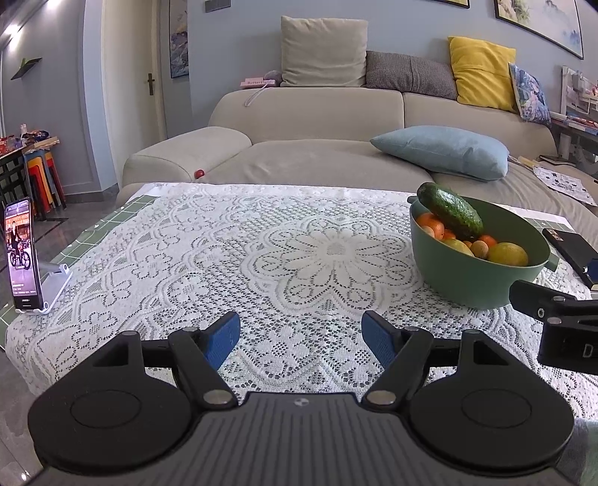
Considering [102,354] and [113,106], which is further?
[113,106]

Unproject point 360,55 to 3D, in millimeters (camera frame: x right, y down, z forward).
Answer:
(310, -1000, 1163)

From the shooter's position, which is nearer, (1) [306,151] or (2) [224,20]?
(1) [306,151]

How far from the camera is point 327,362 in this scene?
9.39 inches

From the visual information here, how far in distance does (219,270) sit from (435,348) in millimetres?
321

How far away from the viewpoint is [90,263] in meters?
0.383

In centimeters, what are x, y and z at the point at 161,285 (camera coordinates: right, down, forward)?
(-18.5, 4.8, 33.9)

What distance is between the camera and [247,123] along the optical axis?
1295 mm

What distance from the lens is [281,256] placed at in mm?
393

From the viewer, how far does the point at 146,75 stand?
217.5cm

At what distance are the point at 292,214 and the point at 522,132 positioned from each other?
56.60 inches

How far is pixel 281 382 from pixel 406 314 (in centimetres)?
15.5

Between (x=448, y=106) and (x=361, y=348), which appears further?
(x=448, y=106)

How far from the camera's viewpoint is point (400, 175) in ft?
2.398

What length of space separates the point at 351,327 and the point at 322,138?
1.153 meters

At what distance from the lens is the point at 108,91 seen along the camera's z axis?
174.2cm

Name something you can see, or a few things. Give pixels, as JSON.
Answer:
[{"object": "lace cloth", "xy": [224, 254]}, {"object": "phone", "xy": [21, 254]}]

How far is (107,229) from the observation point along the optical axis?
49.5 cm
